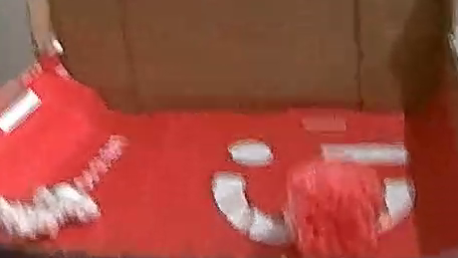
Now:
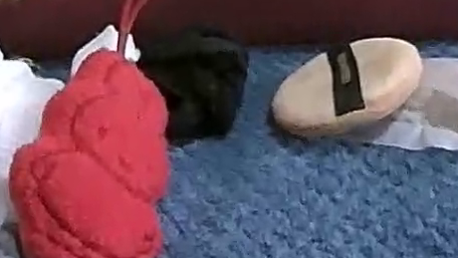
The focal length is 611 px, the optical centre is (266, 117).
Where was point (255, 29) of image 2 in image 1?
out of view
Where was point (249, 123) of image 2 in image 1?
out of view
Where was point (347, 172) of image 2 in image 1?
out of view
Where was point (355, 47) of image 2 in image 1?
out of view
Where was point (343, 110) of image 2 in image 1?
out of view
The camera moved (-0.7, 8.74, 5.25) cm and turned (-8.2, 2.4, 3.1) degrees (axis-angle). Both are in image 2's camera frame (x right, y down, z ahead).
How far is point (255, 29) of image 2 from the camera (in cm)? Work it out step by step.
In image 1: out of view, so can't triangulate
Depth by eye ≈ 25.6 cm
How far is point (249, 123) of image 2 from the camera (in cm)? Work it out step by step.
In image 1: out of view, so can't triangulate
Depth by eye ≈ 21.7 cm
